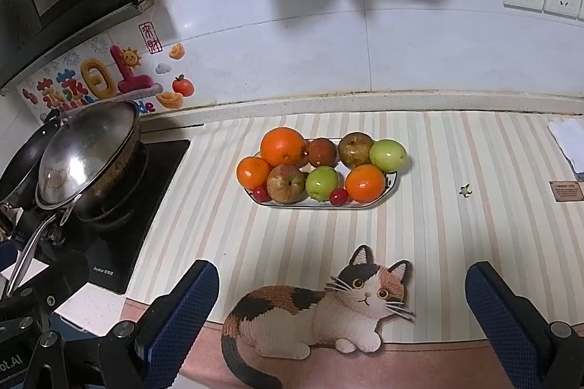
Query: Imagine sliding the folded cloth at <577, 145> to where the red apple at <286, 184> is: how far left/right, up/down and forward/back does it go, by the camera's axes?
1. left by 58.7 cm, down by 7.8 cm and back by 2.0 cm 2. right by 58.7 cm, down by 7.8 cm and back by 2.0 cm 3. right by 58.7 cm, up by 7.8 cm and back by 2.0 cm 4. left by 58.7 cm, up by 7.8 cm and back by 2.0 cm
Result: 1.
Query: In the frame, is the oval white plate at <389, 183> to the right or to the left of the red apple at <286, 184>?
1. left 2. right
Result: 2.
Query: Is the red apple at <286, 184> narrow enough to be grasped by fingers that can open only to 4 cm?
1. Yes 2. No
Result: 2.
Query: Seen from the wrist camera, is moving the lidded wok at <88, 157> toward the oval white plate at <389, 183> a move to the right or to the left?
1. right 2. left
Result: 1.
